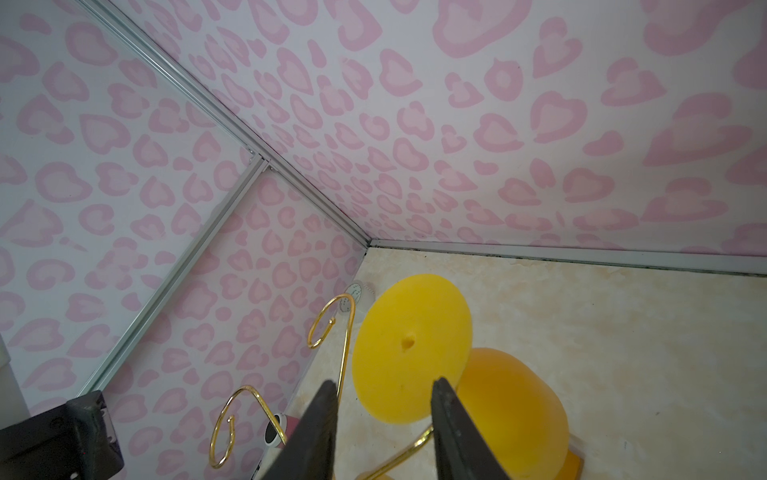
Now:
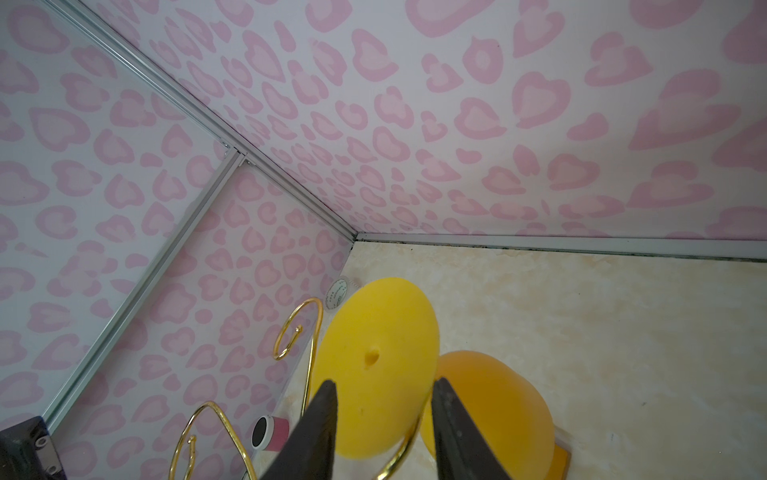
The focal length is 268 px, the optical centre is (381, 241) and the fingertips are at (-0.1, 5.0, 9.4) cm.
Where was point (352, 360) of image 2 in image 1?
[389, 344]
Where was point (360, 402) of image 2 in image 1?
[400, 379]
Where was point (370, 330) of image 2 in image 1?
[406, 318]
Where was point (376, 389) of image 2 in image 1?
[413, 369]
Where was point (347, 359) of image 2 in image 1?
[384, 343]
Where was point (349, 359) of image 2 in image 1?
[386, 343]
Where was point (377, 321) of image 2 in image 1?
[409, 311]
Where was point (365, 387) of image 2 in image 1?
[402, 367]
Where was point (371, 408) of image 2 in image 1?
[410, 384]
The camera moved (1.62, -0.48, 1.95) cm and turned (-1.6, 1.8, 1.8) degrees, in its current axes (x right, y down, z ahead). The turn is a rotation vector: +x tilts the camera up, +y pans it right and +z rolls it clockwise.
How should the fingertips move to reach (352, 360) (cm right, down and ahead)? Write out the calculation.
Same point in image 1: (389, 344)
Lens distortion: small
Corrected for the turn = (389, 344) rotated by (1.6, -1.8, -1.8) degrees = (384, 335)
Shift in x = 384 - 352 = 32 px
Pixels from centre = 384 - 381 = 3 px
Depth = (focal length × move right - pixels from centre × move ahead) / shift = (268 × 1.62 - 3 × 1.95) / 32 = (434.16 - 5.85) / 32 = 428.31 / 32 = 13.4 cm
Right of the camera ≈ -1.4 cm
Down from the camera ≈ 5.5 cm
Offset = (right, down, depth) - fingertips = (-1.4, 5.5, 13.4) - (-0.1, 5.0, 9.4) = (-1.3, 0.5, 4.0) cm
Is that point where the fingertips would close? no
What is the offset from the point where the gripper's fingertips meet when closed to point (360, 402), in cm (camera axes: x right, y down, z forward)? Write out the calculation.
Same point in image 1: (400, 379)
Lens distortion: small
Corrected for the turn = (400, 379) rotated by (1.6, -1.8, -1.8) degrees = (395, 369)
Shift in x = 395 - 360 = 35 px
Pixels from centre = 395 - 381 = 14 px
Depth = (focal length × move right - pixels from centre × move ahead) / shift = (268 × 1.62 - 14 × 1.95) / 35 = (434.16 - 27.3) / 35 = 406.86 / 35 = 11.6 cm
Right of the camera ≈ -0.9 cm
Down from the camera ≈ 6.5 cm
Offset = (right, down, depth) - fingertips = (-0.9, 6.5, 11.6) - (-0.1, 5.0, 9.4) = (-0.8, 1.5, 2.2) cm
Is that point where the fingertips would close? no
